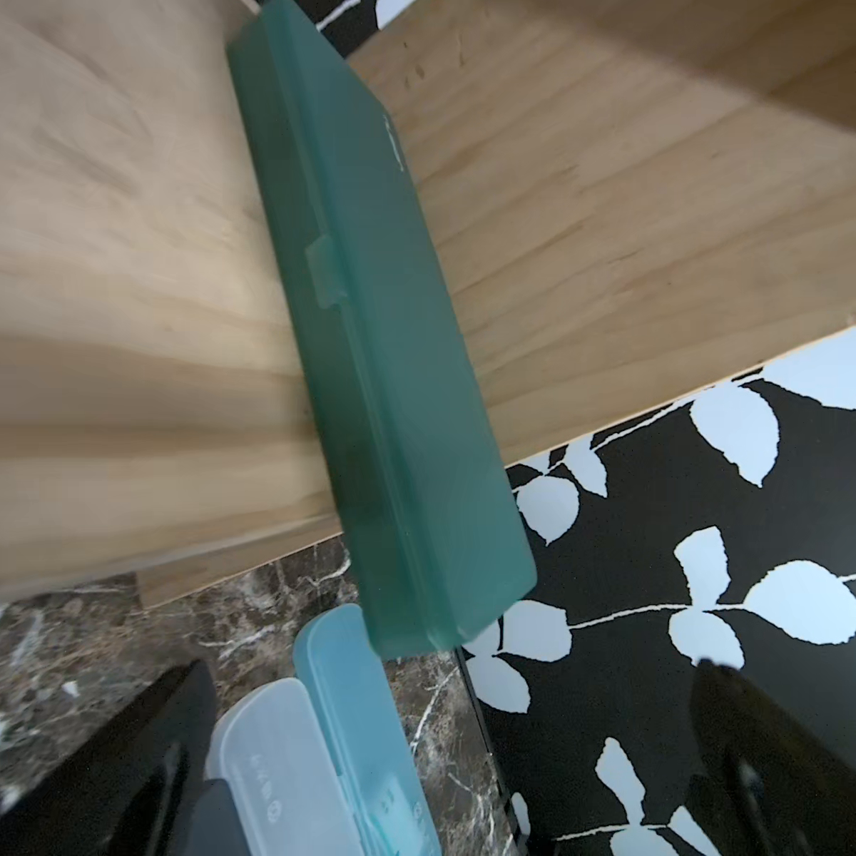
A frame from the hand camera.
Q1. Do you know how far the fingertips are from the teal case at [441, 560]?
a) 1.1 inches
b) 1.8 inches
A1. a

